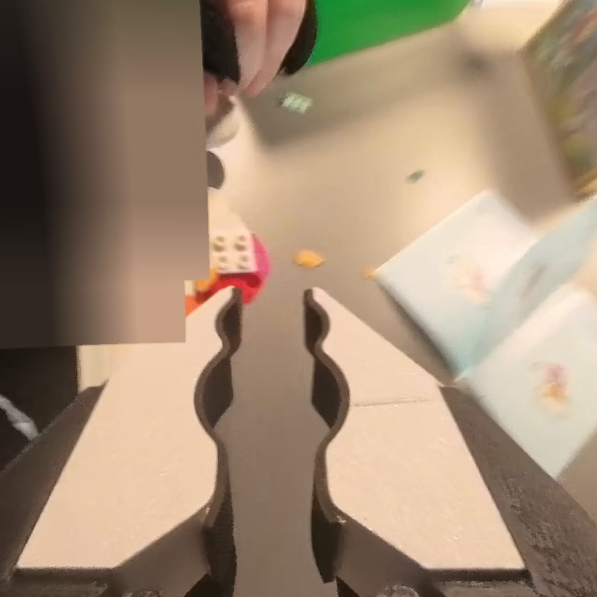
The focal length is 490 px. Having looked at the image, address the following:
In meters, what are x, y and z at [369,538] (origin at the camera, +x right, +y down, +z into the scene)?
(0.010, 0.034, 0.066)

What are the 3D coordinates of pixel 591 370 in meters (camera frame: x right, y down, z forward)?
(0.291, 0.076, 0.497)

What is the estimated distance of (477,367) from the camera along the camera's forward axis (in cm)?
46.0

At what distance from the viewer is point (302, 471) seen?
1.255 feet

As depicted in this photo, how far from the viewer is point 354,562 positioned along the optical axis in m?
0.068

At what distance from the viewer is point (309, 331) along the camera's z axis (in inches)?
5.06

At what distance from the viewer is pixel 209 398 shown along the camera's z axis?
0.319ft

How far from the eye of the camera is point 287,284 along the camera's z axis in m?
0.434

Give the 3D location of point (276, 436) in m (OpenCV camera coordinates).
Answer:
(-0.019, 0.114, 0.386)

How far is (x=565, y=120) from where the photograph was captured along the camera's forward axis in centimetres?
57.2

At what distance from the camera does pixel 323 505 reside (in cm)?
7.2

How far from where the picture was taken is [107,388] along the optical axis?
0.303 feet
